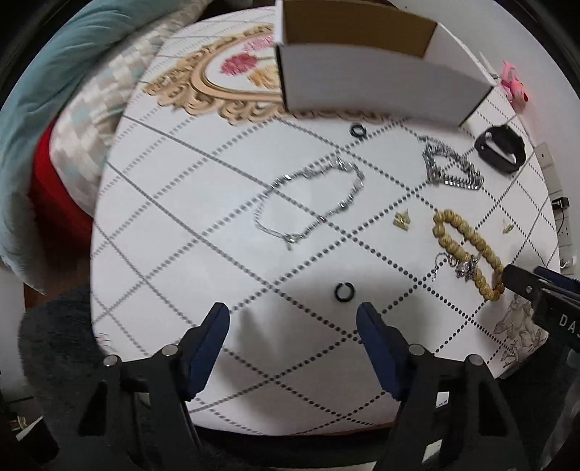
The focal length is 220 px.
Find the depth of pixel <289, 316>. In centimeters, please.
Somewhere near 14.1 centimeters.

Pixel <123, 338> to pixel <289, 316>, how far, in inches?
They're about 6.0 inches apart.

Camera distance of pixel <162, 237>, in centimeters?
The camera is 15.3 centimeters from pixel <162, 237>.

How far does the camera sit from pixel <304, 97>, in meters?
Close to 0.145 meters.

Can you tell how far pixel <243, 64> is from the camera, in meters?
Roughly 0.177 meters.

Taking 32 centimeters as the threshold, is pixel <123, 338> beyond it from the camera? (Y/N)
N

